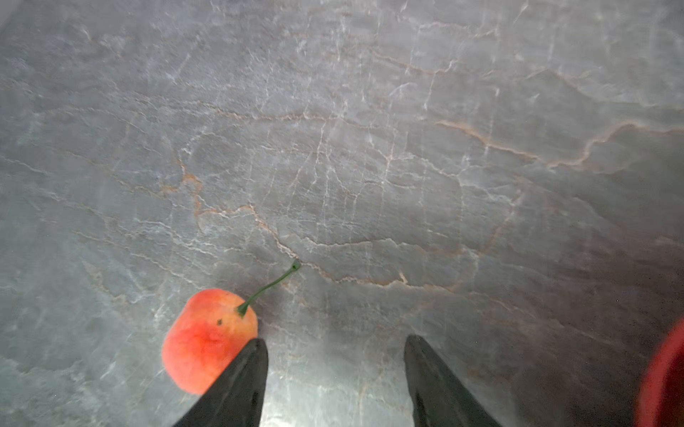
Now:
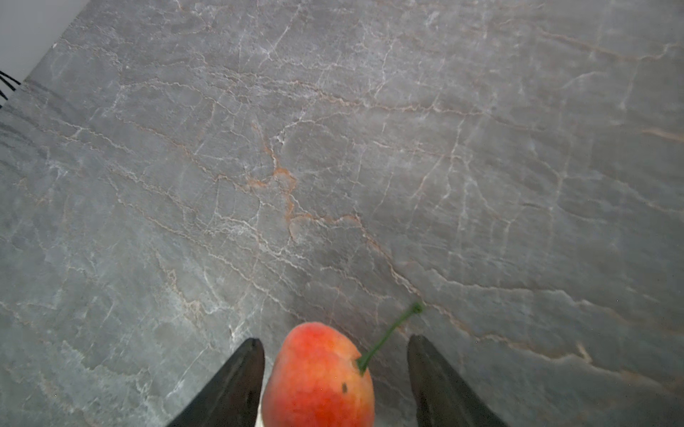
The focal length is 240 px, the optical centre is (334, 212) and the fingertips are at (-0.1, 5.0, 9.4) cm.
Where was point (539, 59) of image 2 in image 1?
[374, 75]
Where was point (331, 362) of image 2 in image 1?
[213, 308]
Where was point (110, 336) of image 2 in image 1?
[42, 340]
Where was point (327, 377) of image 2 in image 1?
[206, 316]
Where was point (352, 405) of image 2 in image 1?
[226, 333]
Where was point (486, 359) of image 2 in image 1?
[342, 295]
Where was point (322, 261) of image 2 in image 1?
[225, 245]
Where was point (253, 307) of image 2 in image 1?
[171, 291]
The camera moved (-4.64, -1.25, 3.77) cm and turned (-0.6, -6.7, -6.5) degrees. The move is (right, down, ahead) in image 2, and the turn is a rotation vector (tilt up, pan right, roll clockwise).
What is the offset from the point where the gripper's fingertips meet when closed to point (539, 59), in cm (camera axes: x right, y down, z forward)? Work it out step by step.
Match in image 1: (374, 75)
Lens distortion: small
Without the rotation = (374, 75) rotated by (0.6, 6.7, 6.5) degrees = (420, 75)
Parallax in x = 420 - 539 = -119 px
Pixels from centre = 420 - 334 = 86 px
Depth = (focal length * move right - pixels from centre * move ahead) / parallax = (240 * (-4.64) - 86 * 3.77) / (-119) = (-1113.6 - 324.22) / (-119) = -1437.82 / (-119) = 12.1 cm
Right of the camera ≈ 10.4 cm
Down from the camera ≈ -7.2 cm
Offset = (right, down, depth) - fingertips = (10.4, -7.2, 12.1) - (-0.1, 5.0, 9.4) = (10.5, -12.2, 2.7) cm
Would the fingertips close on that exact spot? no
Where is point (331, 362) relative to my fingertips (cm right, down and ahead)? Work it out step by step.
Match in image 1: (213, 308)
Lens distortion: small
Without the rotation = (213, 308) rotated by (0.6, 6.7, 6.5) degrees = (238, 288)
Parallax in x = 238 - 331 = -93 px
Pixels from centre = 238 - 334 = -96 px
Depth = (focal length * move right - pixels from centre * move ahead) / parallax = (240 * (-4.64) - (-96) * 3.77) / (-93) = (-1113.6 - (-361.92)) / (-93) = -751.68 / (-93) = 8.1 cm
Right of the camera ≈ -0.1 cm
Down from the camera ≈ 4.7 cm
Offset = (right, down, depth) - fingertips = (-0.1, 4.7, 8.1) - (-0.1, 5.0, 9.4) = (0.0, -0.3, -1.3) cm
Would the fingertips close on that exact spot? yes
